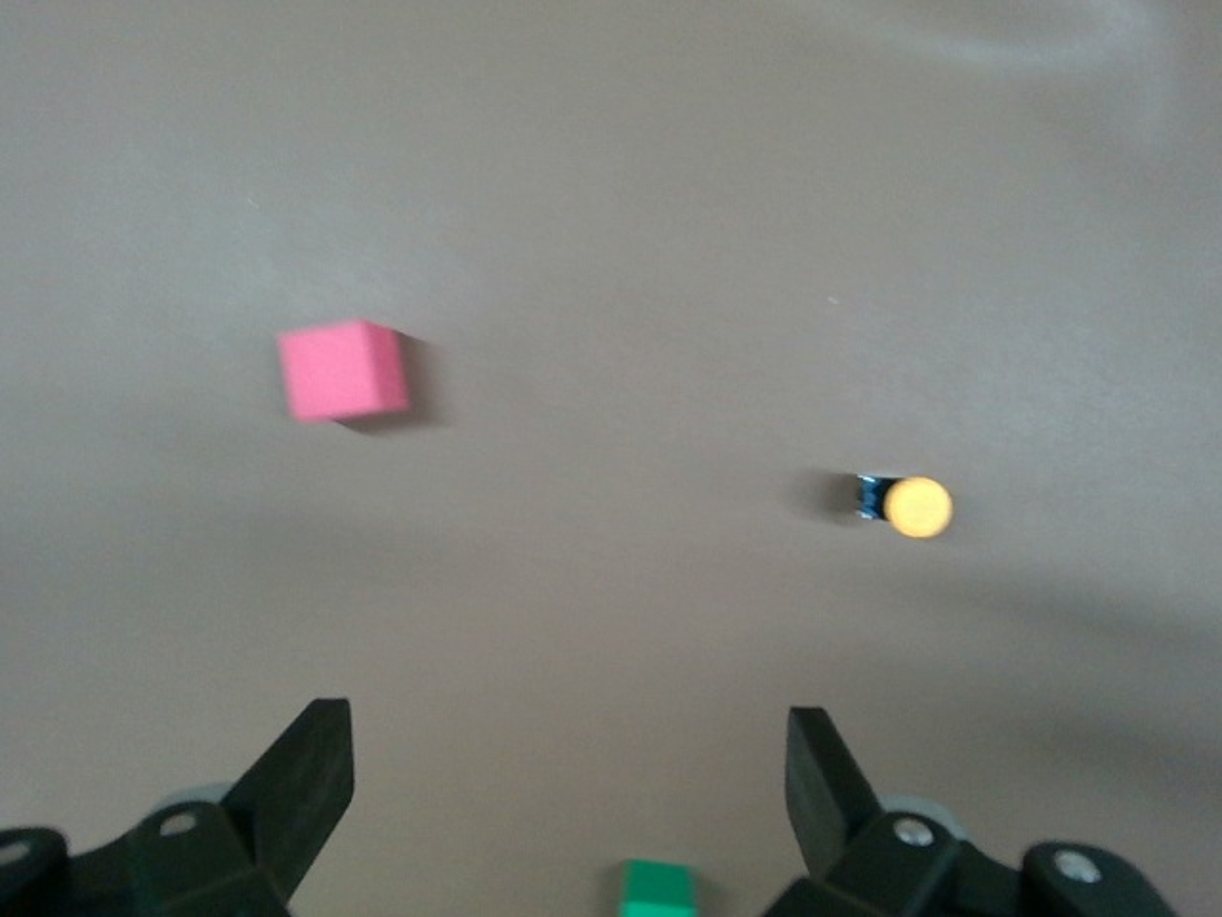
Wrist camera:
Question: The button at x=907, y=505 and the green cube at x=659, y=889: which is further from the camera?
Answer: I think the green cube.

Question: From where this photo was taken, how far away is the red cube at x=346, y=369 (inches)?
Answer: That's 19.4 inches.

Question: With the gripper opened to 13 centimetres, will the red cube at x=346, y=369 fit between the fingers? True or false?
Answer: True.

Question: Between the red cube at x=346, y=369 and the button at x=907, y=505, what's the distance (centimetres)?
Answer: It comes to 37.4 centimetres.

